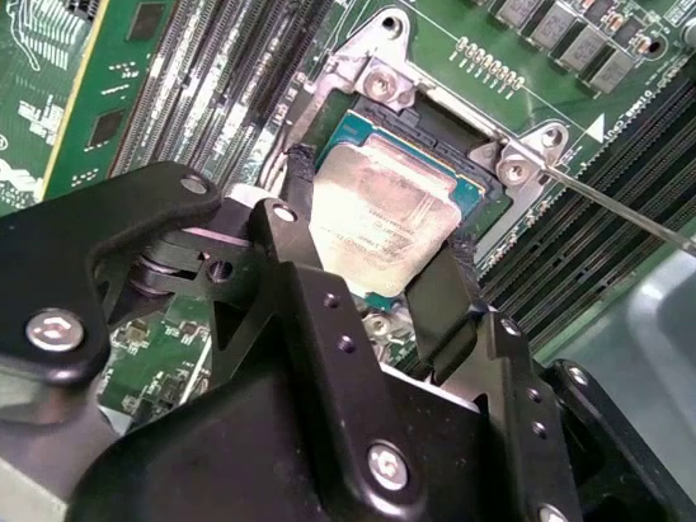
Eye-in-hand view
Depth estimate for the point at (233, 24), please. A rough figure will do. 5 inches
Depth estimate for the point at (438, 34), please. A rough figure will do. 5 inches
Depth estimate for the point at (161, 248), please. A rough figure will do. 4 inches
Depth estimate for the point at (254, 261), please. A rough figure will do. 4 inches
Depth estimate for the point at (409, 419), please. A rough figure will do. 3 inches
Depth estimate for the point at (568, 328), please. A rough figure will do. 7 inches
